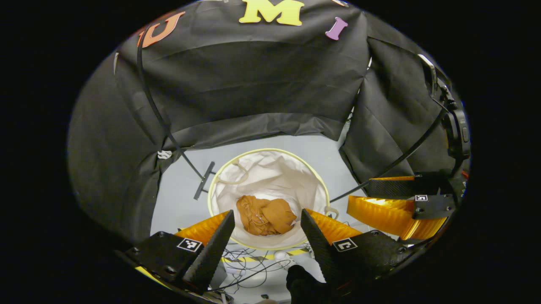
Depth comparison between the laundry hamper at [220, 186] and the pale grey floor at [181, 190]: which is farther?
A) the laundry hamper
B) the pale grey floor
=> B
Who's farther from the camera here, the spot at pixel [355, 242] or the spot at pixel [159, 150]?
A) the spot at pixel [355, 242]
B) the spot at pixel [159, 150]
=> B
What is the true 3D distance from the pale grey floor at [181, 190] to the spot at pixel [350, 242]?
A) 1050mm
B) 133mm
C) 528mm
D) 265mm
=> A
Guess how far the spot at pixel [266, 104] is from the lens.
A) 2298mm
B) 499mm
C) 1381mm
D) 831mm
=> D
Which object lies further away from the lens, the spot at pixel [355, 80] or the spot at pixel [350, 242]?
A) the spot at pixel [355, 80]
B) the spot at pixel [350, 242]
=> A
